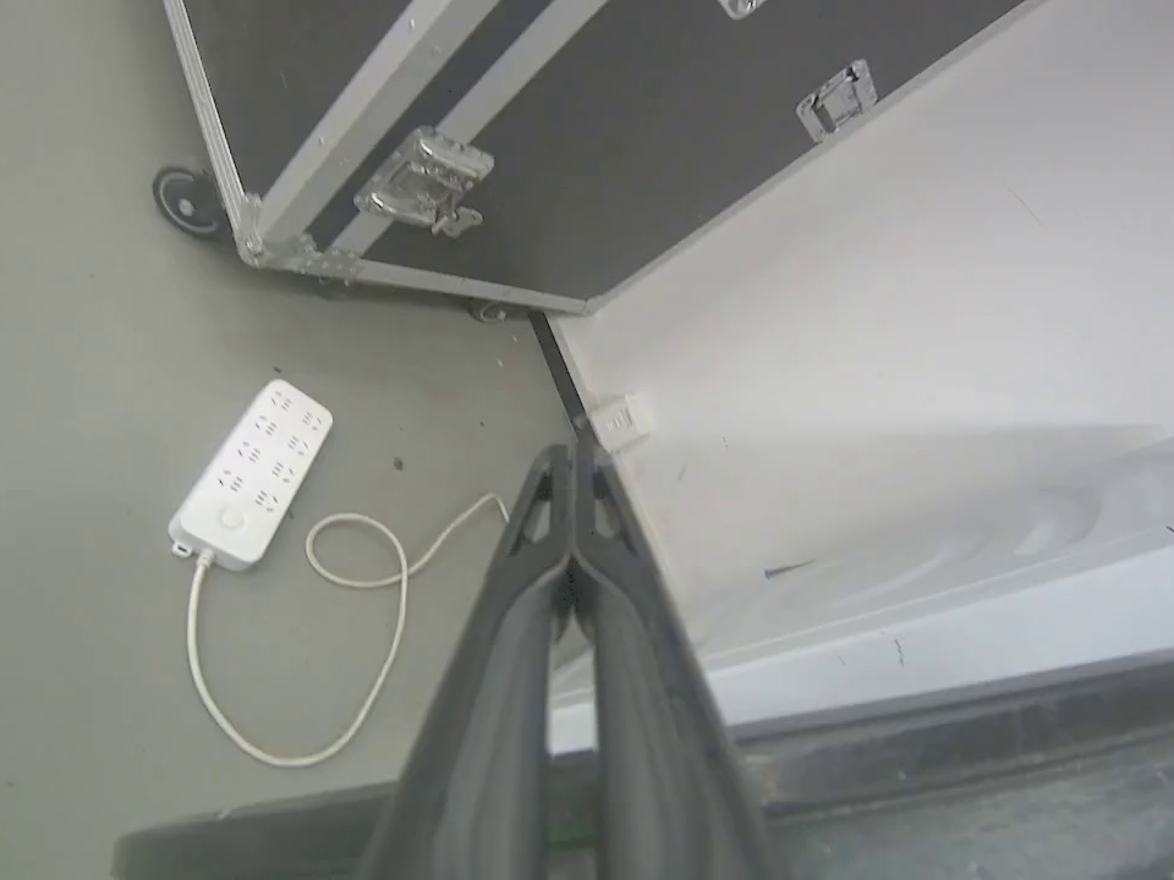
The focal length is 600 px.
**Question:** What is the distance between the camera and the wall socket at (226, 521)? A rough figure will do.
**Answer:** The wall socket at (226, 521) sits about 65 cm away.

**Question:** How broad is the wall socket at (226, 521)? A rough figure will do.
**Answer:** 10 cm, roughly.

